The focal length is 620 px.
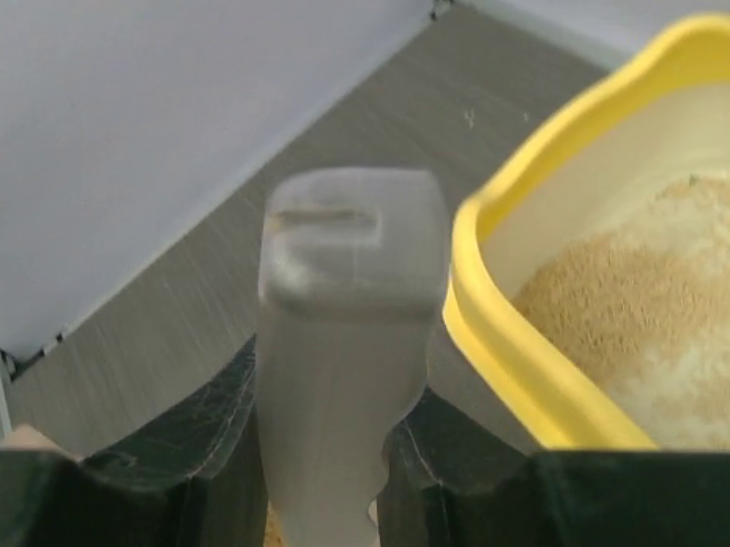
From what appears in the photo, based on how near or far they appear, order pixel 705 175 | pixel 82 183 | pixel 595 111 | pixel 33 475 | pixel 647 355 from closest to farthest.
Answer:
pixel 33 475, pixel 595 111, pixel 647 355, pixel 705 175, pixel 82 183

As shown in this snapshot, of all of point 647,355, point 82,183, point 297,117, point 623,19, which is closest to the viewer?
point 647,355

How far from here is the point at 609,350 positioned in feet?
1.482

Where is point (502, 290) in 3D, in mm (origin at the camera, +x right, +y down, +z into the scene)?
(106, 13, 487)

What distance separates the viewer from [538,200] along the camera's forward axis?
0.462 metres

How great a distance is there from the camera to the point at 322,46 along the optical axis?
0.748m

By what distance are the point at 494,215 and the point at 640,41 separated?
0.952ft

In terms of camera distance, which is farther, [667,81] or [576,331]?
[576,331]

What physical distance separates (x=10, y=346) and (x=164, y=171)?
30.3cm

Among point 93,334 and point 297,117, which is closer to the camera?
point 93,334

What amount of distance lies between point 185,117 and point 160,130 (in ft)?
0.106

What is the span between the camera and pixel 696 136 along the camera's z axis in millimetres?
472

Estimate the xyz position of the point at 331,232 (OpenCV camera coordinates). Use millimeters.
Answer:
(-4, -5, 72)

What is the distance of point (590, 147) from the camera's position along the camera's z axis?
1.491ft

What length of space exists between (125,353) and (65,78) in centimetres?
29.3

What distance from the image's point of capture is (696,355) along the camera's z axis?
428mm

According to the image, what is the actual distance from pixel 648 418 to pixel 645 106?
21.6 cm

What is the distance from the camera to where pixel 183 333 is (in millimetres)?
633

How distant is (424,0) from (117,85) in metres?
0.398

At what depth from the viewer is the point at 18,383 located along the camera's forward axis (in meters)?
0.699

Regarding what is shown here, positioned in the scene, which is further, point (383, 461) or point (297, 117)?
point (297, 117)

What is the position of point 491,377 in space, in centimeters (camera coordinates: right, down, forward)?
(7.9, 6.6, 39.3)

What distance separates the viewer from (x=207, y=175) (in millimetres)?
767
